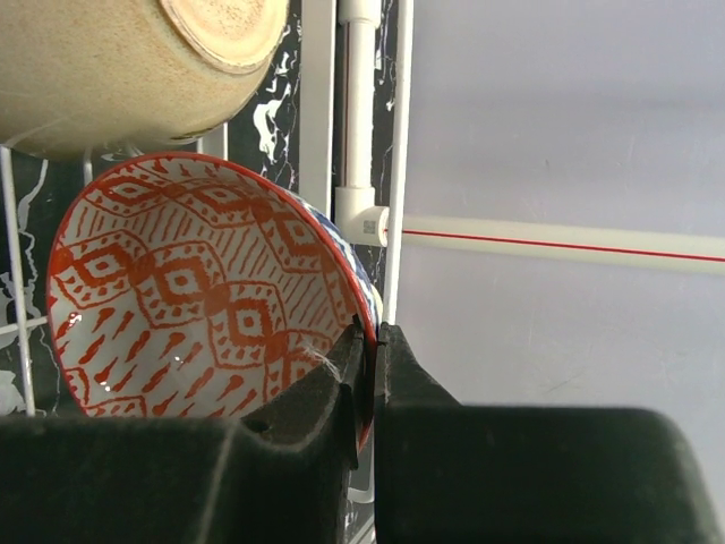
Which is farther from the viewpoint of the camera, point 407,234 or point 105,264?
point 407,234

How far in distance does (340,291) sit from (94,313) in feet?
0.287

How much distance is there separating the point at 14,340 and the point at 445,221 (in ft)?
0.921

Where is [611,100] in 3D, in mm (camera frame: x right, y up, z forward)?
(264, 182, 503)

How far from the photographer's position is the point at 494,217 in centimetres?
56.4

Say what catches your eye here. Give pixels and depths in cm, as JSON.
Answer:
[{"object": "patterned bowl", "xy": [198, 295], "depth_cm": 18.6}, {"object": "tan bowl", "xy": [96, 68], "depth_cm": 12.2}]

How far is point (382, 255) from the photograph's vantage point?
0.537m

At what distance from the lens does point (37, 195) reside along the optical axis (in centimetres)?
20.7

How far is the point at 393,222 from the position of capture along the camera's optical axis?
181mm

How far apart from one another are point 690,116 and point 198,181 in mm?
509

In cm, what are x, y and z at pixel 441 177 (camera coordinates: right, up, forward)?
(9.6, 11.5, 59.2)

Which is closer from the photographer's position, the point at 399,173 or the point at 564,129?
the point at 399,173

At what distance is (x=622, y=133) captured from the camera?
0.499m

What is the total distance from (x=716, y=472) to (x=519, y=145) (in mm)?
405

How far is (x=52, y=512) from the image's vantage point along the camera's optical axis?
0.031 metres

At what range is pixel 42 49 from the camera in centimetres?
11.7

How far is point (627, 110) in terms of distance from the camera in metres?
0.497

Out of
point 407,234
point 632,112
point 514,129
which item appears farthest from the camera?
point 514,129
